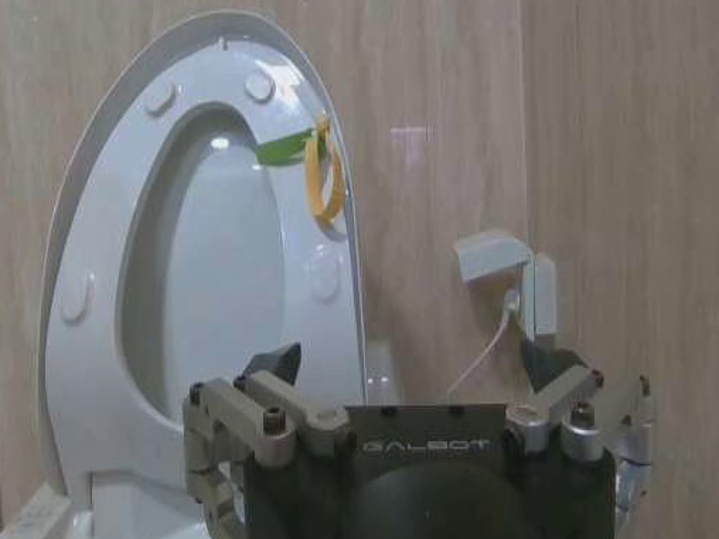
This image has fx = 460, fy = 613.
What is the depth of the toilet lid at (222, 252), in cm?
53.9
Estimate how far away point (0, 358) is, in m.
0.876
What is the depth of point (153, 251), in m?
0.571
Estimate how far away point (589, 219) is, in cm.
58.8
